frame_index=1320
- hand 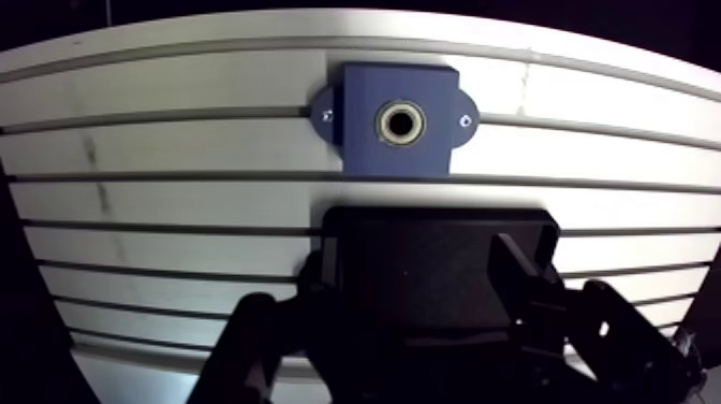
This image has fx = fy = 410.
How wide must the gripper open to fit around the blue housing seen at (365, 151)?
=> The blue housing seen at (365, 151) is approximately 76 millimeters in width.
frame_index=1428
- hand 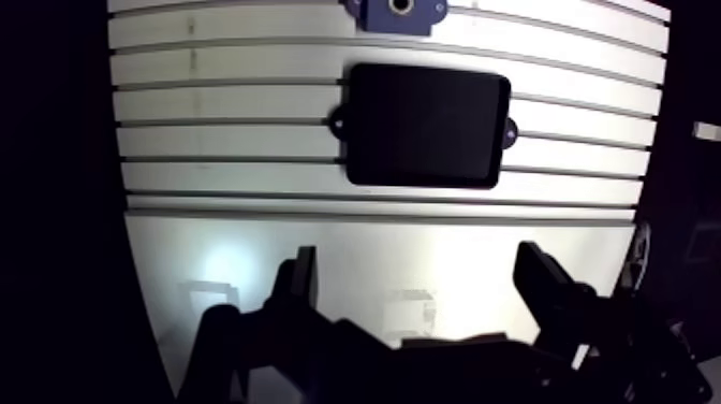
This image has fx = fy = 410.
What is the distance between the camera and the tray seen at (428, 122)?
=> The tray seen at (428, 122) lies at roughly 495 millimeters from the camera.
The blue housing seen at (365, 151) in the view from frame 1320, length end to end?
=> From one end to the other, the blue housing seen at (365, 151) in the view from frame 1320 is roughly 120 millimeters.
